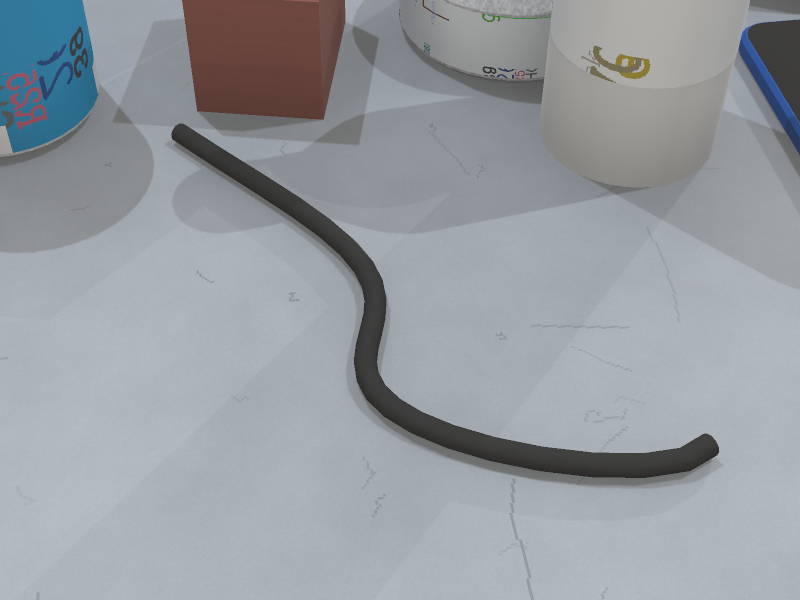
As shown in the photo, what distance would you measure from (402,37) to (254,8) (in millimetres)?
81

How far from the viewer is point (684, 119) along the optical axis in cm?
38.9

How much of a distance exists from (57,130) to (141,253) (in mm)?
61

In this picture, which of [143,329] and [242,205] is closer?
[143,329]

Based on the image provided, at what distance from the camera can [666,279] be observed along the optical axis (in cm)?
37.7

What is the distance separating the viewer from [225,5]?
400mm

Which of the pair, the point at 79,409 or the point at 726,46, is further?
the point at 726,46

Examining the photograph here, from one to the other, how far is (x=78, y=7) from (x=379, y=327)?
0.150 meters

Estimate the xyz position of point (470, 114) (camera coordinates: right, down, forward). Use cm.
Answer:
(2.5, -6.5, 43.2)

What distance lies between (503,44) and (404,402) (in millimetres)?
154

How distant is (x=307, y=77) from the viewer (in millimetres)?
417

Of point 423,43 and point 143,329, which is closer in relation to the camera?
point 143,329

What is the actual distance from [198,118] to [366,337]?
12.4cm

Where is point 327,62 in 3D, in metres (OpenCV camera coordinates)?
(-0.025, -0.082, 0.428)

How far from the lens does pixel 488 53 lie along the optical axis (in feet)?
1.420

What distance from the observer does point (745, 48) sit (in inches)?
17.74

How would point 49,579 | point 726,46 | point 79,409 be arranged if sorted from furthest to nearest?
point 726,46 > point 79,409 > point 49,579

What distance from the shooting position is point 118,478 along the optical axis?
32.4 centimetres

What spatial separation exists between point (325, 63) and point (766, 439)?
193 millimetres

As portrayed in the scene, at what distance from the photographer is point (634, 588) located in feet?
0.994

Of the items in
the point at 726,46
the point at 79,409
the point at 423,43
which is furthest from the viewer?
the point at 423,43

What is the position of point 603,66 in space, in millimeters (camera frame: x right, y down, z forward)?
(62, -71, 377)

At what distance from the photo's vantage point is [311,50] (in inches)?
16.10
